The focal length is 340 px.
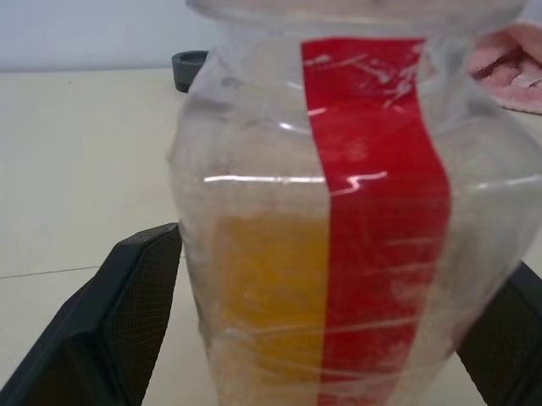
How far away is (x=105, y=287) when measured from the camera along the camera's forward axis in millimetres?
63

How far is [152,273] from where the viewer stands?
74 millimetres

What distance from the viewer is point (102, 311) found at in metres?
0.058

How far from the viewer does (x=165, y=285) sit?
0.080 metres

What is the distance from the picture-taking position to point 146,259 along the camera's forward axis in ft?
0.235

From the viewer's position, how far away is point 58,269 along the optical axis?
0.188 m

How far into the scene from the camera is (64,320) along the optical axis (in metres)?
0.058

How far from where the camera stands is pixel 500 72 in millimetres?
438

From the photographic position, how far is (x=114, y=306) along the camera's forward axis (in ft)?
0.196

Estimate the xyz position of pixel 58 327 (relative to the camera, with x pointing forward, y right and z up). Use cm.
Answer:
(5.8, -3.7, -2.1)
